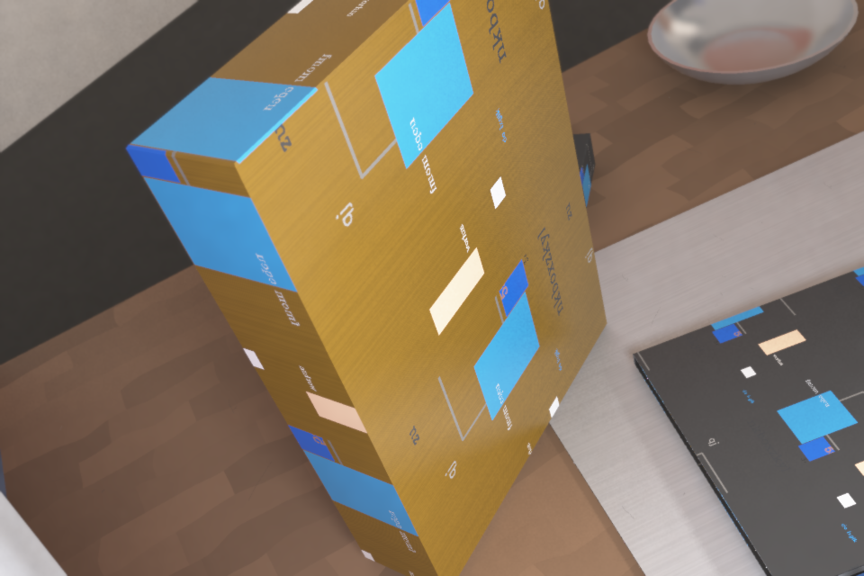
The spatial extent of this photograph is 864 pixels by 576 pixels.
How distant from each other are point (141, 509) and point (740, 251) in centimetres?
40.9

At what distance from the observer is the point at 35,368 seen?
26.42 inches

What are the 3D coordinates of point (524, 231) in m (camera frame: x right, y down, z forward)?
(0.045, -0.028, 0.433)

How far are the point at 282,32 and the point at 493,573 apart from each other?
0.281m

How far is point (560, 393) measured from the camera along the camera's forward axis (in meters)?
0.509

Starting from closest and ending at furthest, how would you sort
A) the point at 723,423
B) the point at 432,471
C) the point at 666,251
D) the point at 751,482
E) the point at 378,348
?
the point at 378,348 < the point at 432,471 < the point at 751,482 < the point at 723,423 < the point at 666,251

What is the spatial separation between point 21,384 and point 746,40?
64.4 cm

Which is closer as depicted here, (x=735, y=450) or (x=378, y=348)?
(x=378, y=348)

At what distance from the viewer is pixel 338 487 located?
417 millimetres

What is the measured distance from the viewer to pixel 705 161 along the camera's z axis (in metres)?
0.644

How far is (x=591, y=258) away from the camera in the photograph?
50.8 cm

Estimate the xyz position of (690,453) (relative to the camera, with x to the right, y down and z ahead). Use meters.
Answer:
(0.137, 0.087, 0.464)

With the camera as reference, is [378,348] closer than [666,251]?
Yes

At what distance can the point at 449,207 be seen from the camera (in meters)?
0.373

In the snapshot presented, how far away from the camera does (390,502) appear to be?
0.395m

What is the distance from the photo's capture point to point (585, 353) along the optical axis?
1.733ft

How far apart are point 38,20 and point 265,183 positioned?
2588 mm

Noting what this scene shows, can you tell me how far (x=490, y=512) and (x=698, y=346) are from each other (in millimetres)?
154

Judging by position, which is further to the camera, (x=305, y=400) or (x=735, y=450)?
(x=735, y=450)

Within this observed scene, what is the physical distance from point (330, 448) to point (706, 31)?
21.69 inches

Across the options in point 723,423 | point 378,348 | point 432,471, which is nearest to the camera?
point 378,348

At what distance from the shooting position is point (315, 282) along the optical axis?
31.0cm

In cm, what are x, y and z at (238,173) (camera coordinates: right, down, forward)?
(-5.9, -3.5, 27.1)
